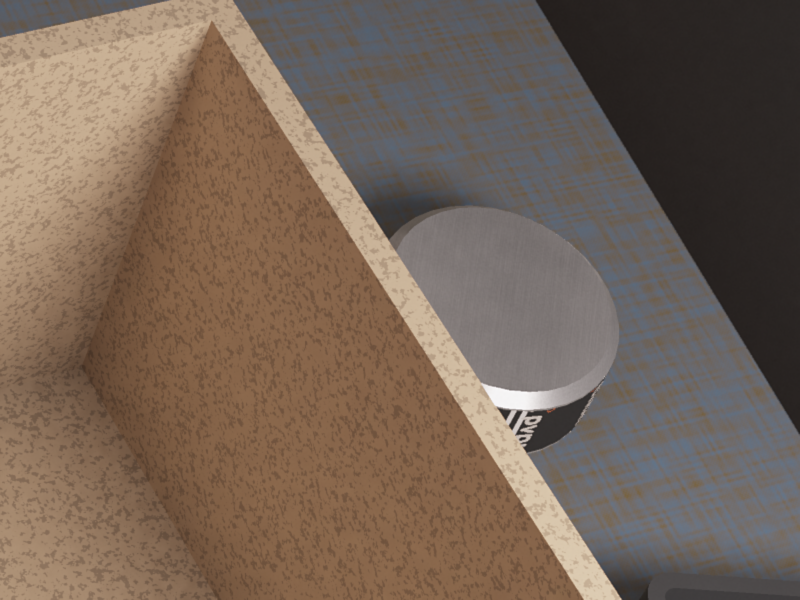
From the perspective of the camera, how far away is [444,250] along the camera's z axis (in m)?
1.093

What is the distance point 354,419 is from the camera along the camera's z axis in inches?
36.29

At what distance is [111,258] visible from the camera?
1013 mm

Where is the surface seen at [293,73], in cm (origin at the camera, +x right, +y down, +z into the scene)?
(-3.8, -8.1, 117.2)

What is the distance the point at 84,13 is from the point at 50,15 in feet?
0.042

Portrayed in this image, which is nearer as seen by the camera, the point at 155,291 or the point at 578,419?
the point at 155,291

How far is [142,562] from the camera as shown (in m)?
1.018

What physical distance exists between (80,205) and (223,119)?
6.2 centimetres

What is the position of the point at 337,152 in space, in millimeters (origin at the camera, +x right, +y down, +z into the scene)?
(-22, -52, 1154)

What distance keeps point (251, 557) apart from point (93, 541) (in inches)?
2.21

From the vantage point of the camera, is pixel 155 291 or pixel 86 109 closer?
pixel 86 109

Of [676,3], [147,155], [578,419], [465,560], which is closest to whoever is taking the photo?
[465,560]

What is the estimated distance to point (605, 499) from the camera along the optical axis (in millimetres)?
1093

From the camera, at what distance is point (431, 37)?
1.204 meters

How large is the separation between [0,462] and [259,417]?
10.3 cm

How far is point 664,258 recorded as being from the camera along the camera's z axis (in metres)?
1.170

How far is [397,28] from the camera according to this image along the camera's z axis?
120.2 centimetres
